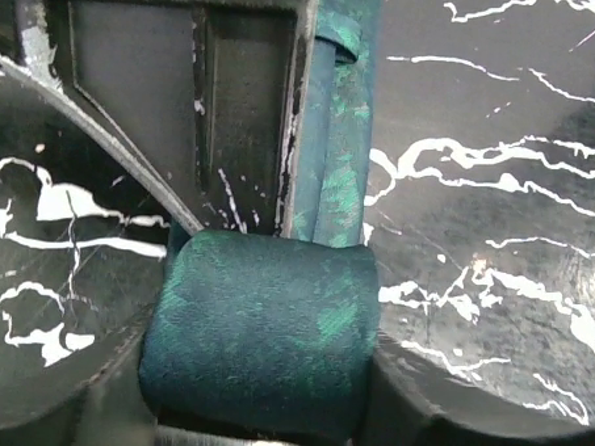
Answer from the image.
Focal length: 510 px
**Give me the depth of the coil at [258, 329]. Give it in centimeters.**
10.6cm.

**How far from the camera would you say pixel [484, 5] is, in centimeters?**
23.4cm.

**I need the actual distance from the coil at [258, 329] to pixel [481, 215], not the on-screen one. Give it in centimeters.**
11.0cm.

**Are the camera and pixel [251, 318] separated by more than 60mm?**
Yes.

